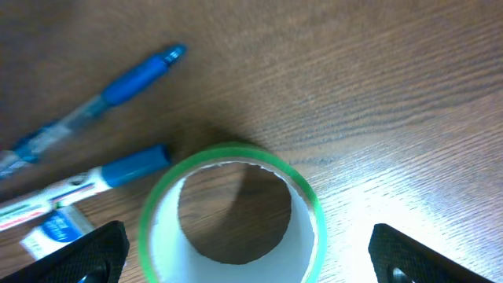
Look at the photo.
If the arm swaps the places of the blue pen at <21, 156> and the hollow green tape roll at <174, 263>, which way does the blue pen at <21, 156> travel in the image, right or left?
A. left
B. right
=> B
Where would you grab the hollow green tape roll at <174, 263>, its left or right side, to pull it out toward the nearest side edge of the image?
A. right
B. left
=> B
Rotating the picture 90 degrees counterclockwise, which would sit farther right, the hollow green tape roll at <174, 263> or the blue pen at <21, 156>?
A. the blue pen
B. the hollow green tape roll
=> B
To bring the blue pen at <21, 156> within the gripper's grasp, should the gripper travel toward the camera image's left side?
A. no
B. yes
=> B
